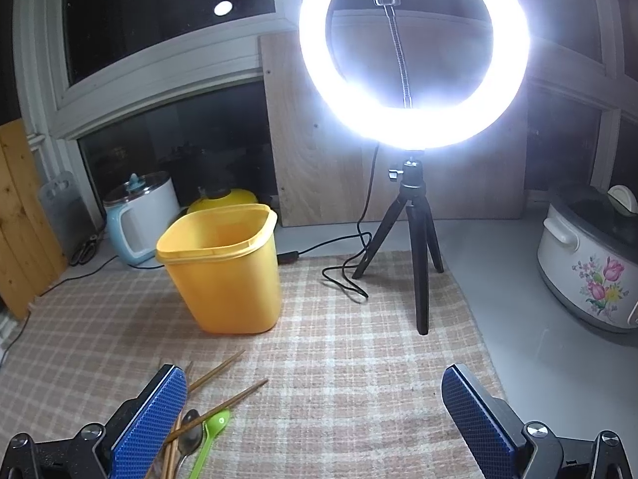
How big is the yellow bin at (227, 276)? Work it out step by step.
Real span ≈ 17.1 cm
Edge pixels: (214, 207), (222, 334)
Span in the image = √((222 − 214)² + (334 − 207)²) = 127 px
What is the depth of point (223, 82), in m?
0.52
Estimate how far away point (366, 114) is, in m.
0.30
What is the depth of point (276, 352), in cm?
36.5
